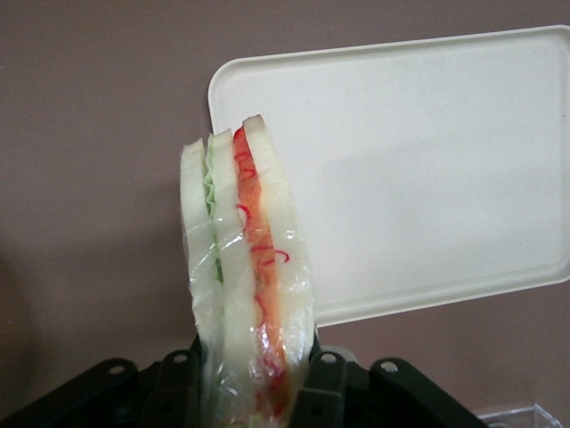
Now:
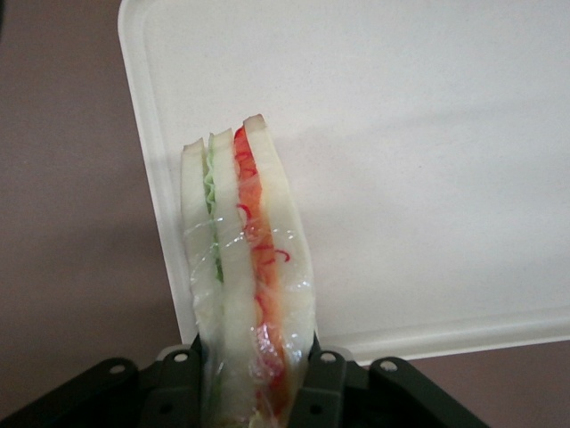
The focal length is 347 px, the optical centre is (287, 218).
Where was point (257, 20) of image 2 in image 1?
[297, 92]
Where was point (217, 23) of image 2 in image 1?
[271, 92]
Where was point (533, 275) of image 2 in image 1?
[469, 257]
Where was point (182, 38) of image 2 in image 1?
[247, 101]
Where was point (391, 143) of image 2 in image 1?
[381, 172]
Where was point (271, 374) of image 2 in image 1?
moved
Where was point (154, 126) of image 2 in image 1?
hidden
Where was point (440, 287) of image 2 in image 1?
[412, 266]
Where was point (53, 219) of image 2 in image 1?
[147, 224]
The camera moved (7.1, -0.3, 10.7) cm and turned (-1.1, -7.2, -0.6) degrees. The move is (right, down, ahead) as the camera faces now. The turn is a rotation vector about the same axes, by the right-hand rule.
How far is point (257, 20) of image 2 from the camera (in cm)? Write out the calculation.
In image 1: (297, 92)
Lens distortion: small
With the camera's turn undone = (297, 92) rotated by (1.1, 7.2, 0.6) degrees = (343, 83)
Shift in x = 343 − 257 = 86 px
Pixels from centre = 343 − 287 = 56 px
Depth = (focal length × move right − pixels from centre × move ahead) / shift = (347 × 7.1 − 56 × 10.7) / 86 = (2463.7 − 599.2) / 86 = 1864.5 / 86 = 21.7 cm
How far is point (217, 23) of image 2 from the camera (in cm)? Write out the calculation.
In image 1: (271, 92)
Lens distortion: small
With the camera's turn undone = (271, 92) rotated by (1.1, 7.2, 0.6) degrees = (316, 84)
Shift in x = 316 − 217 = 99 px
Pixels from centre = 316 − 287 = 29 px
Depth = (focal length × move right − pixels from centre × move ahead) / shift = (347 × 7.1 − 29 × 10.7) / 99 = (2463.7 − 310.3) / 99 = 2153.4 / 99 = 21.8 cm
